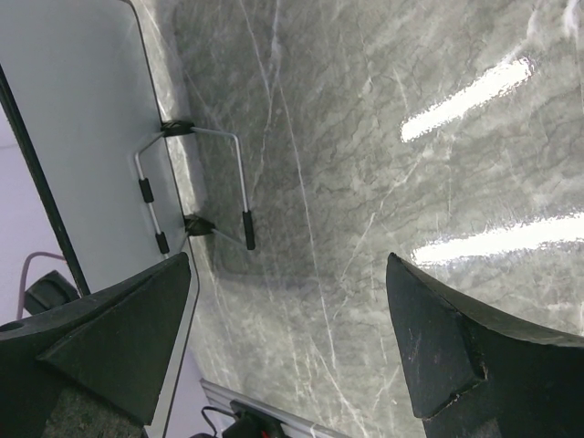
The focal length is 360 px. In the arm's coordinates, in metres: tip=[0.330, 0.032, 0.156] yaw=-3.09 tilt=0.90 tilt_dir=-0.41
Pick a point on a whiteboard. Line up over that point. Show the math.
Whiteboard: pixel (74, 61)
Going straight down, the gripper lands at: (458, 172)
Gap right in the image ≈ -0.252 m
Gap up in the image ≈ 0.059 m
Image right, in the arm's axes = (cos(yaw), sin(yaw)) = (cos(-3.09), sin(-3.09)) = (-0.999, -0.052)
Image up, in the arm's axes = (-sin(yaw), cos(yaw)) = (0.052, -0.999)
Move = gap right · image right + gap up · image up = -0.252 · (-0.999, -0.052) + 0.059 · (0.052, -0.999) = (0.255, -0.046) m
Target = tip + move = (0.330, 0.032) + (0.255, -0.046) = (0.585, -0.014) m
Distance to move = √(0.255² + (-0.046)²) = 0.259 m
Lined up already (within 0.02 m)? 0.259 ≥ 0.02, so no
